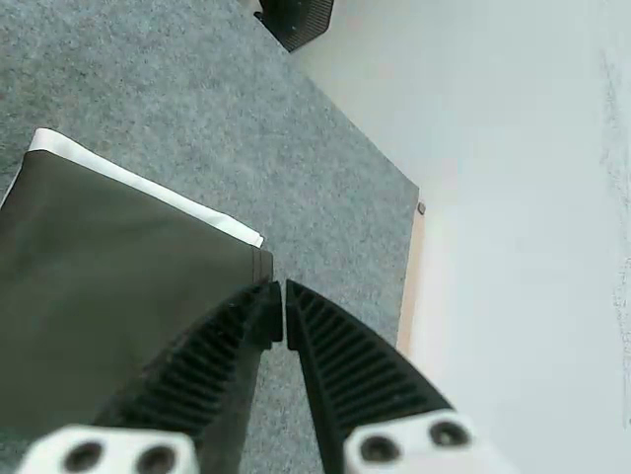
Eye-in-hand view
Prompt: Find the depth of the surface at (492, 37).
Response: 66.8 cm.

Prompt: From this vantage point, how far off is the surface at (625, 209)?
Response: 45.8 cm.

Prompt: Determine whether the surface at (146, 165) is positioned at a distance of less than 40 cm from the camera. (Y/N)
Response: Y.

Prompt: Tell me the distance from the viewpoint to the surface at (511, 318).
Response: 48.7 cm.

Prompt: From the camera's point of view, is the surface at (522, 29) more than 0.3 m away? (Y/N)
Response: Y.

